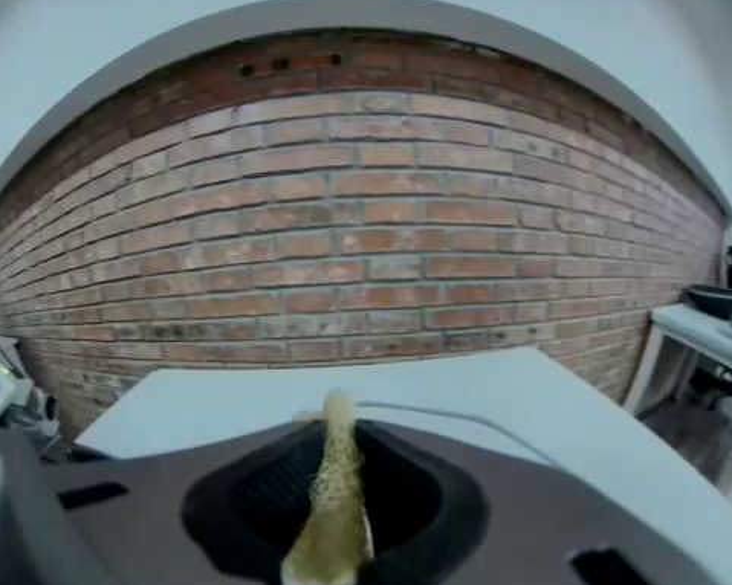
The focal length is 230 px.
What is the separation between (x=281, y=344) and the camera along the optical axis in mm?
493

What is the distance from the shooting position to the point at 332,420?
10.7 cm

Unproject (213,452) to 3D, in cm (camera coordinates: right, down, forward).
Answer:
(-5.2, 5.5, 5.9)

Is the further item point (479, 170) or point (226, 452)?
point (479, 170)

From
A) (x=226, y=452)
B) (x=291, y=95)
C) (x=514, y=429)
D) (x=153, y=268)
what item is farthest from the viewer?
(x=153, y=268)

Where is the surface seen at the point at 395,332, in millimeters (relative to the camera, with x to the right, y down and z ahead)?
(66, 89, 514)

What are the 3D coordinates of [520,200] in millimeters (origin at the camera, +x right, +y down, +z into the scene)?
(364, -216, 481)

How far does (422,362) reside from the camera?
41.3cm

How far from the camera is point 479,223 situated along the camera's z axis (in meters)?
0.482

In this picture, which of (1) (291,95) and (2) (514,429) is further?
(1) (291,95)

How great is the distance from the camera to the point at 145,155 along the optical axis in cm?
35.9

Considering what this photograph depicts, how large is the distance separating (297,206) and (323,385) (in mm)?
340

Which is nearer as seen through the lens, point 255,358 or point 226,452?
point 226,452

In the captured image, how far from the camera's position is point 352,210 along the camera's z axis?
0.449 m

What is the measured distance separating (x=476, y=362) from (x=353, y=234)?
0.340m

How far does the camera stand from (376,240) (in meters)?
0.467

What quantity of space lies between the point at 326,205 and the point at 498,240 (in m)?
0.389

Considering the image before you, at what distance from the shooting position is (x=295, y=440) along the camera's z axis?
0.259ft

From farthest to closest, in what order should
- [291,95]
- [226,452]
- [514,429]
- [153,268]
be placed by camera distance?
[153,268] → [291,95] → [514,429] → [226,452]

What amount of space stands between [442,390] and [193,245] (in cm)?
56.3

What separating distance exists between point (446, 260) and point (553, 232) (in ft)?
1.045

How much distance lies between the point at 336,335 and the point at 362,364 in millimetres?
95

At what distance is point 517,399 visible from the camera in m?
0.291
